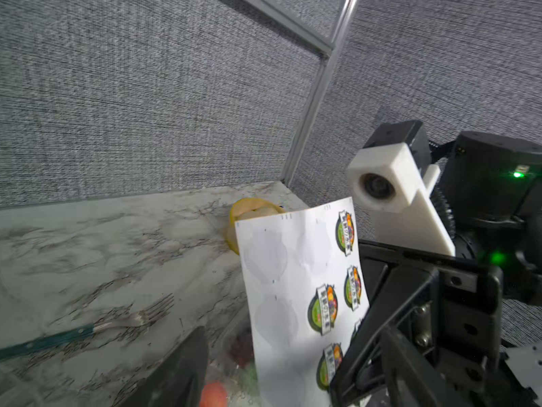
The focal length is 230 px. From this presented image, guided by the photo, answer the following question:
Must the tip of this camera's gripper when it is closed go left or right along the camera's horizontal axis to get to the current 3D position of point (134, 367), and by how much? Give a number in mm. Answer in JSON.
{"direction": "left", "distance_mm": 185}

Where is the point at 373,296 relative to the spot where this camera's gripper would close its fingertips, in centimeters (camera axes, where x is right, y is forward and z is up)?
(5.0, 3.0, 0.3)

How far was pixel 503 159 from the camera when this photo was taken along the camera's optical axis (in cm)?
14.2

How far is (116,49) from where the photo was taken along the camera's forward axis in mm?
444

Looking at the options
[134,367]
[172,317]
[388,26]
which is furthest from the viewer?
[388,26]

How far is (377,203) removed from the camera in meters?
0.12

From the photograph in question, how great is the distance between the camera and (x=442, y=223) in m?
0.12

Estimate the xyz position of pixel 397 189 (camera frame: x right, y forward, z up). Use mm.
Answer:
(64, 109, 6)

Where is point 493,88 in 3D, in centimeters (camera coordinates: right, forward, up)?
(51.4, 48.5, 24.9)

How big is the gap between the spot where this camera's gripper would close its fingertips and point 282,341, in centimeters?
0.4

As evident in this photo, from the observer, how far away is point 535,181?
148 millimetres

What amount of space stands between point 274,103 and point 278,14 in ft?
0.71

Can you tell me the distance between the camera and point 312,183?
34.42 inches

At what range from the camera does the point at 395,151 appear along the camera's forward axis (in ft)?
0.35

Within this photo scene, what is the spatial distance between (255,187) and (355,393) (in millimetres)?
700

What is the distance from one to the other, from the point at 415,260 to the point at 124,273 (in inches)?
17.41

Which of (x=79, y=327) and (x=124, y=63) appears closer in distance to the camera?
(x=79, y=327)

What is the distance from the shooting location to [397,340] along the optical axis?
74mm

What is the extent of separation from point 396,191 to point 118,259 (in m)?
0.47

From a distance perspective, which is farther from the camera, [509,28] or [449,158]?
[509,28]

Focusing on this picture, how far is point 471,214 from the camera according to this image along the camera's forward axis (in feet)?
0.54

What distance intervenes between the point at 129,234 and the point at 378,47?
783mm

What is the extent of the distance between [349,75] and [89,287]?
81.1cm

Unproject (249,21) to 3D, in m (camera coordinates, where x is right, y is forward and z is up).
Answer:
(-0.047, 0.548, 0.402)

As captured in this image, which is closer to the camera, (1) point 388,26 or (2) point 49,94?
(2) point 49,94

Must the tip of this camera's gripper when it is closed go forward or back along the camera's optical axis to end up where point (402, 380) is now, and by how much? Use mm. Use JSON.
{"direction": "back", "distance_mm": 34}

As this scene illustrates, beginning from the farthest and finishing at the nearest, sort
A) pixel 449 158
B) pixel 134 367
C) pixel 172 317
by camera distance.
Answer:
pixel 172 317, pixel 134 367, pixel 449 158
